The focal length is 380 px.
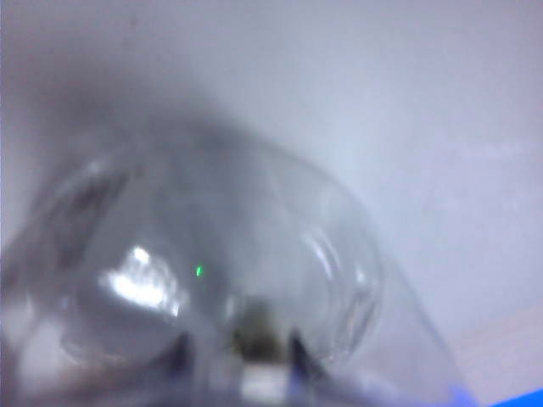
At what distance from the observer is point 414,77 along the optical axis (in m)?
0.08

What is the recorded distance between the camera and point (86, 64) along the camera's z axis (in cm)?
7.6

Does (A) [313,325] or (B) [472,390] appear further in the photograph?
(B) [472,390]

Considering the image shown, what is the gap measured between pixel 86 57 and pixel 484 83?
0.08 metres

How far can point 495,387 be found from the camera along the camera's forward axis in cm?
23.2

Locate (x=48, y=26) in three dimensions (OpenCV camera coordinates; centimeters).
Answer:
(-4.3, -3.4, 7.3)

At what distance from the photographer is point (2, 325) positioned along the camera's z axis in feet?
0.36

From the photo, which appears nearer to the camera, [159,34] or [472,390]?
[159,34]

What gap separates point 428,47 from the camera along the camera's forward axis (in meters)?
0.08

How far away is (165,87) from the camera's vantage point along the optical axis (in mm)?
81

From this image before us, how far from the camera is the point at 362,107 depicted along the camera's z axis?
0.281 ft

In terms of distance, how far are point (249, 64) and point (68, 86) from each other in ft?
0.12

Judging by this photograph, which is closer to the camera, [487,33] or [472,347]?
[487,33]

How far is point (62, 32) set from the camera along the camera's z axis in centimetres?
7.3

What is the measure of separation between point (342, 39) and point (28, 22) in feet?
0.20

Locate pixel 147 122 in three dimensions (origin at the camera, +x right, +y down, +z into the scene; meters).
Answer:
(-0.030, -0.019, 0.087)

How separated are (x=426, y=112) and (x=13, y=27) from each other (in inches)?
3.37
